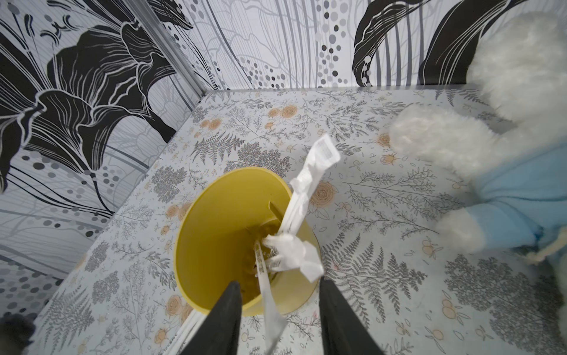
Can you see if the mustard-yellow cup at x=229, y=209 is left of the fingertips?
yes
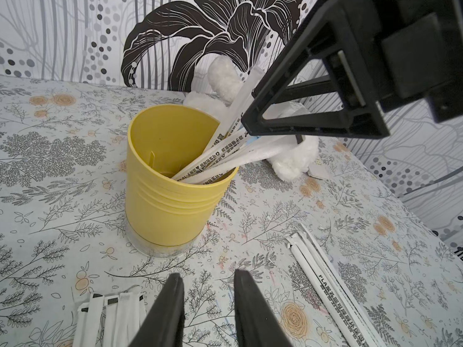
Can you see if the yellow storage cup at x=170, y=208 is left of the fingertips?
yes
